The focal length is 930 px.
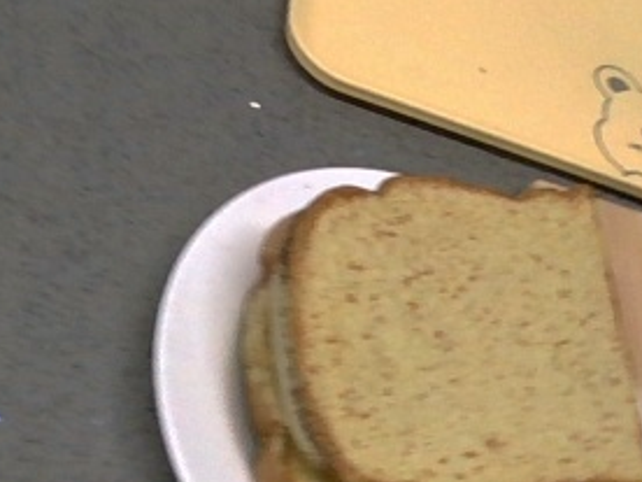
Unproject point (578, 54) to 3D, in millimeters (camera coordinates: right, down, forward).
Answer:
(148, -107, 566)

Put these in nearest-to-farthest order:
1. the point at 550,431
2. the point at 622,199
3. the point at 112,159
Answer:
1. the point at 550,431
2. the point at 112,159
3. the point at 622,199

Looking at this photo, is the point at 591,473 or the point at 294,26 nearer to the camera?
the point at 591,473

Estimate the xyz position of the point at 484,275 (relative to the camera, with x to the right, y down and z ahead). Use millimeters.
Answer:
(55, 12, 323)

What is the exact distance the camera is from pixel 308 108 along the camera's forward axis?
1.469 ft

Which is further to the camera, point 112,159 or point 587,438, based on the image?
point 112,159

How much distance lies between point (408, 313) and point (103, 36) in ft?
0.678

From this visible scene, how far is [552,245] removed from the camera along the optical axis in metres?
0.347

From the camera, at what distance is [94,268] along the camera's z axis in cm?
34.4

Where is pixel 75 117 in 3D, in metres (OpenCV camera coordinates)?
(-0.103, -0.051, 0.384)

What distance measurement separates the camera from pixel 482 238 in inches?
12.94

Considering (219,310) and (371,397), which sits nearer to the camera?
(371,397)

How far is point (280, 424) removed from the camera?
0.984ft

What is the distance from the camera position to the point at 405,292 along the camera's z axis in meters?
0.304

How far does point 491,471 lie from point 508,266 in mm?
73

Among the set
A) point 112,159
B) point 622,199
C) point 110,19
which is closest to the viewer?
point 112,159

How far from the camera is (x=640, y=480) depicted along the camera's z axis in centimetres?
33.3

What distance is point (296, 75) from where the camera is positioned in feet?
1.504

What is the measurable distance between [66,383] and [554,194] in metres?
0.192

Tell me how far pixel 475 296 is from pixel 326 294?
57mm

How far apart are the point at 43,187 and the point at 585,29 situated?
14.38 inches

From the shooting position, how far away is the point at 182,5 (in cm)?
45.3

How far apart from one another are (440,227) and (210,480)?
4.49 inches
